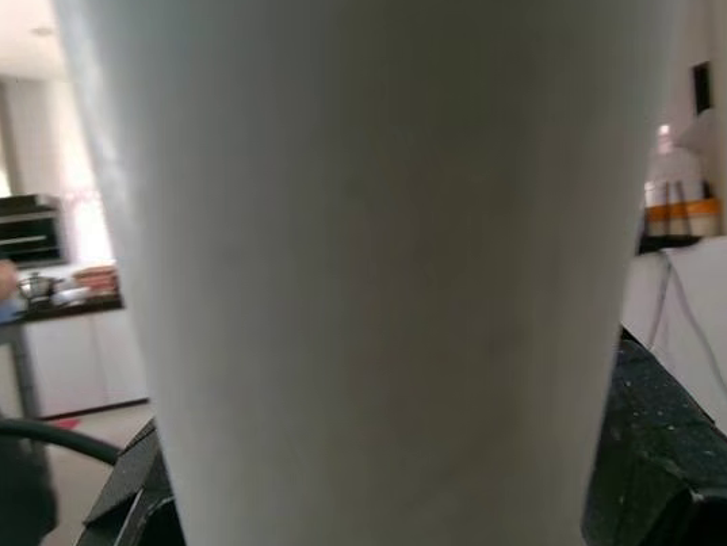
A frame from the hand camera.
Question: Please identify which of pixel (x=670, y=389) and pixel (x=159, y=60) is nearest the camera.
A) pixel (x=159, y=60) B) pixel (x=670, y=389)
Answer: A)

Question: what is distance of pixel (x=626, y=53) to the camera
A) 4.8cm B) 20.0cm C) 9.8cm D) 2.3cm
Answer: A)

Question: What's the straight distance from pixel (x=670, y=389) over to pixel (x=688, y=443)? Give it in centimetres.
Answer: 0.9cm.

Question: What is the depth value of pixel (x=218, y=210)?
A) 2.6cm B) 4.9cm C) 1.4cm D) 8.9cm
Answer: B)

